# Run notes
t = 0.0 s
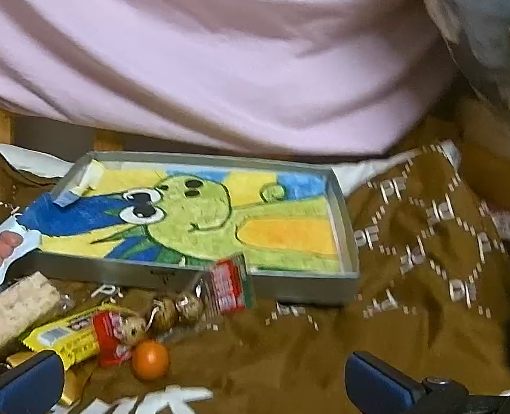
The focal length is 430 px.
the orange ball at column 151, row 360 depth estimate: 316 mm
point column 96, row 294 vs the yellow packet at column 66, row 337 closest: the yellow packet at column 66, row 337
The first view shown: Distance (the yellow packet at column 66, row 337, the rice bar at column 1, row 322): 53 mm
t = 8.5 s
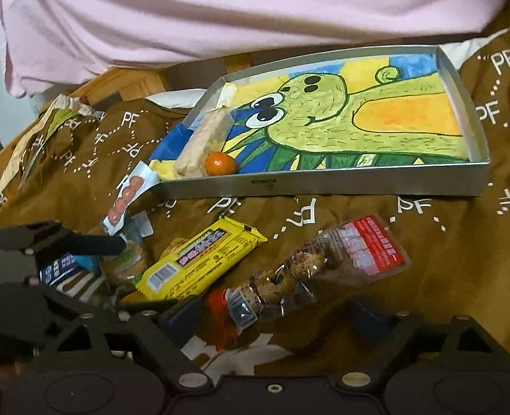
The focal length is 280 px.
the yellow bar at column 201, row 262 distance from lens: 217 mm
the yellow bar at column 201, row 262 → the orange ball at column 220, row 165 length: 108 mm
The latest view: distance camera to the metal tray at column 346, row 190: 217 mm
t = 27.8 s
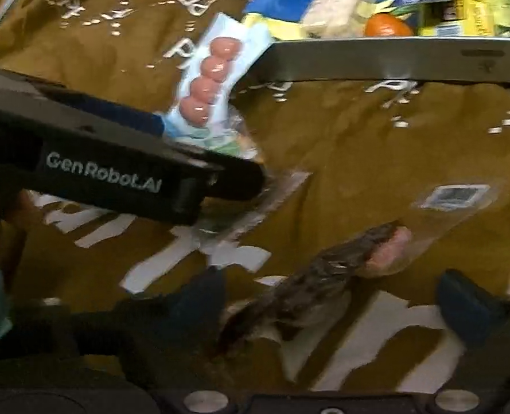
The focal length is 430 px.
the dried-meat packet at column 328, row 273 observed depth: 149 mm
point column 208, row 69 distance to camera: 273 mm
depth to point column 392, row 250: 160 mm
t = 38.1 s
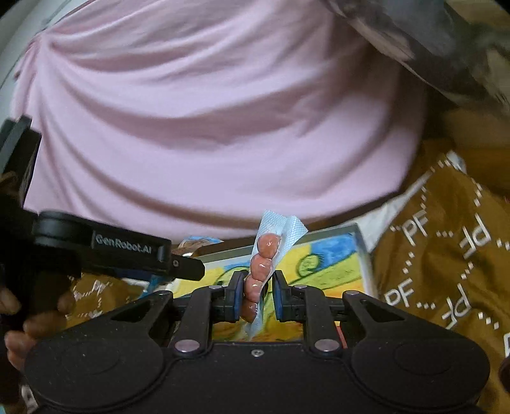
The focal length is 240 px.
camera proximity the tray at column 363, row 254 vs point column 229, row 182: the tray at column 363, row 254
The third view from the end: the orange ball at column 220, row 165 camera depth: 281 mm
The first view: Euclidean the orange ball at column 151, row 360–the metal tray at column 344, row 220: 280 mm
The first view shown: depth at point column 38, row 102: 570 mm
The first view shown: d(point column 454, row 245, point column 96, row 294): 370 mm
